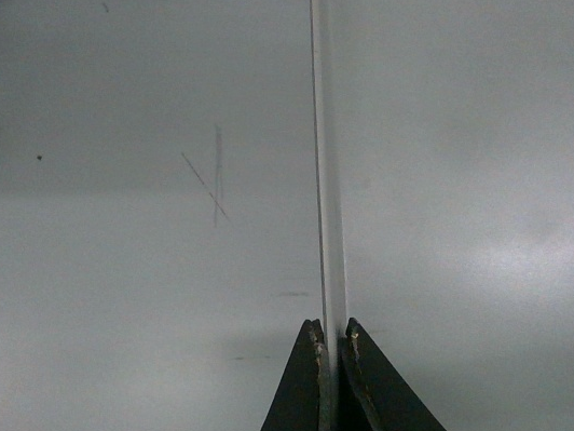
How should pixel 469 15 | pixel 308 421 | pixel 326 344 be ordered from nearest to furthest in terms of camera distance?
pixel 308 421 → pixel 326 344 → pixel 469 15

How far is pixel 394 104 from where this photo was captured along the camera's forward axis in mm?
128

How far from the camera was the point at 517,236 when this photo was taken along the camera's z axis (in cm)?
12.0

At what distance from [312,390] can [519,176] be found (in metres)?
0.092

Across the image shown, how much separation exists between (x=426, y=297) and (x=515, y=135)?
0.060 metres

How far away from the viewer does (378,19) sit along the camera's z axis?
5.31 inches

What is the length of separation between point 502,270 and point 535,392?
0.031 metres

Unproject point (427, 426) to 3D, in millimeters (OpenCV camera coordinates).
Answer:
(22, 33, 66)

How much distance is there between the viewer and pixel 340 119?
0.123m

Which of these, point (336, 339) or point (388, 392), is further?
point (336, 339)

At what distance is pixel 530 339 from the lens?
10.9 centimetres

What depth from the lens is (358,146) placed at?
121mm

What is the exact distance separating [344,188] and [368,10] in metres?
0.057

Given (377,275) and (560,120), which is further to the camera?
(560,120)

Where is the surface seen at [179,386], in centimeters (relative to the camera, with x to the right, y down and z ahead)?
(-22.1, 35.2, 88.3)

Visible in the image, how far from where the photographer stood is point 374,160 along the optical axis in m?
0.121

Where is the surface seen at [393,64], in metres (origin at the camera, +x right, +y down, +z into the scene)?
(0.032, -0.045, 0.131)

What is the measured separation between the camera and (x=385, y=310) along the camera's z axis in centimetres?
10.4

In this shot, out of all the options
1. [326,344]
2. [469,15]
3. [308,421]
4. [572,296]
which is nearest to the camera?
[308,421]

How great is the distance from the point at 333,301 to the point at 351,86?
6.7 cm

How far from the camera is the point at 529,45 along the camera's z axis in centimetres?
14.2

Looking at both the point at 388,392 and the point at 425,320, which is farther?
the point at 425,320

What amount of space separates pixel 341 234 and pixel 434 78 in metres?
0.058
